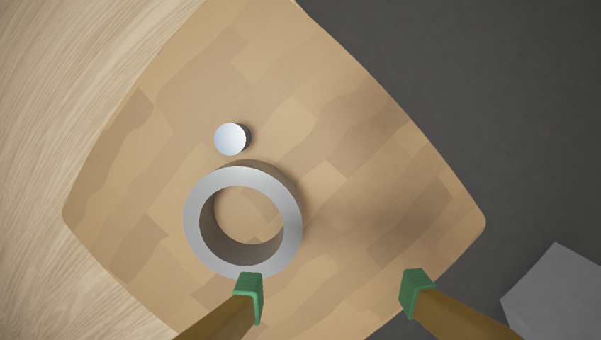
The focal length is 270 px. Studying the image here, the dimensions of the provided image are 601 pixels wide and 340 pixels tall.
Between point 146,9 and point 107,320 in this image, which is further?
point 107,320

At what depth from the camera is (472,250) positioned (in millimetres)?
1121

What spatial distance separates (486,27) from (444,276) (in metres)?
1.211

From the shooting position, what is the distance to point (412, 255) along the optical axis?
0.289 m

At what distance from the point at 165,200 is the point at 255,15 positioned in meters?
0.217

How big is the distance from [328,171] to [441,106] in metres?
0.959

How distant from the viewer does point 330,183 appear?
0.894 ft

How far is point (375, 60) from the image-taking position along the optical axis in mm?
972

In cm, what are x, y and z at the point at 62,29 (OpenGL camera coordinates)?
(-32.0, 18.9, -23.2)

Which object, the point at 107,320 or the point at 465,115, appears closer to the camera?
the point at 107,320

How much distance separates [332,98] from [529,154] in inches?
54.30

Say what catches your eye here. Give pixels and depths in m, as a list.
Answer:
- cylinder (232,138): 0.231 m

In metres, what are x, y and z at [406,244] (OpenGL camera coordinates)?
(0.120, -0.084, -0.286)

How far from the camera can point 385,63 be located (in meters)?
0.974

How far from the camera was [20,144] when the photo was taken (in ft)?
0.839

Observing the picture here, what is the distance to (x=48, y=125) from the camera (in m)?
0.254

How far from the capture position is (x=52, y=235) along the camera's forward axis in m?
0.280

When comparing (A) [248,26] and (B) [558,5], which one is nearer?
(A) [248,26]
